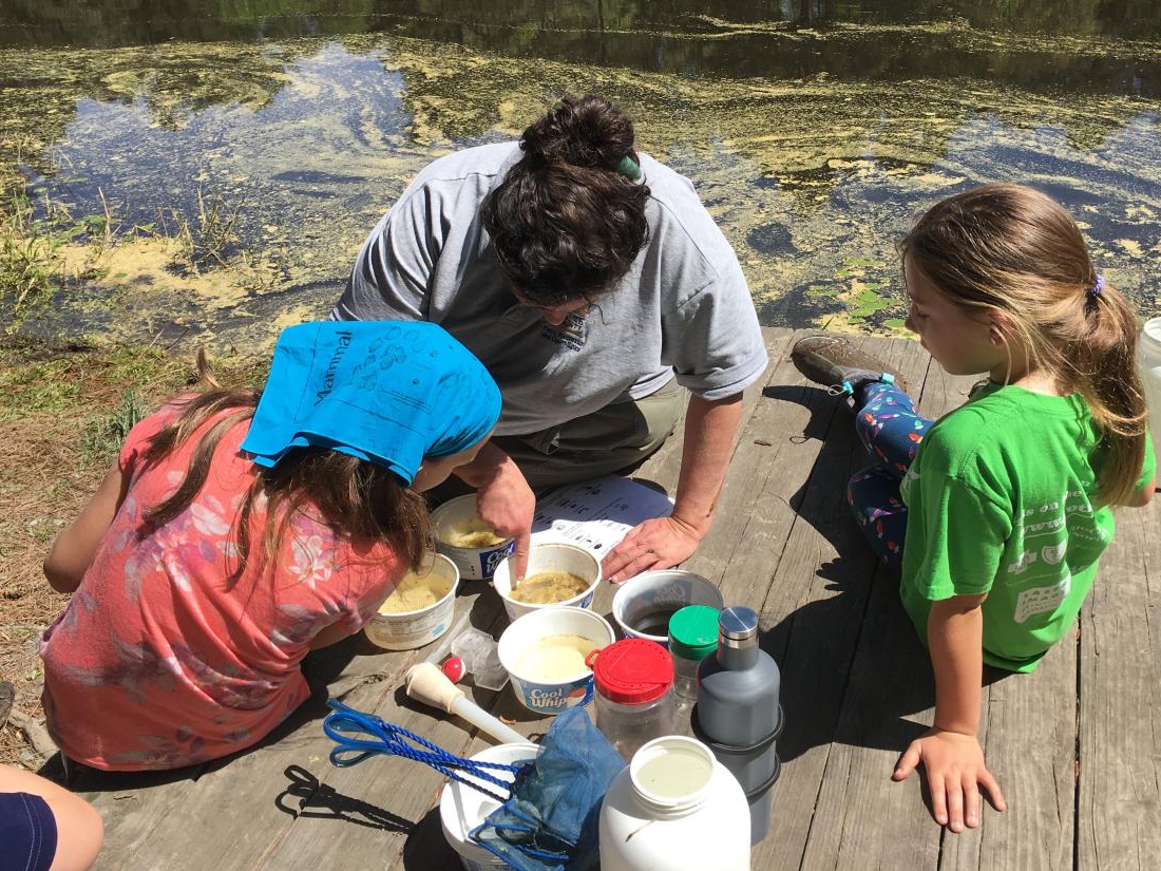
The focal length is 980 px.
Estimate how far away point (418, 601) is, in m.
1.870
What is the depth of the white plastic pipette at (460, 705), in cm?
172.4
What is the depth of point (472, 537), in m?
2.033
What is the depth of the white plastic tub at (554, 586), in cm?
203.1
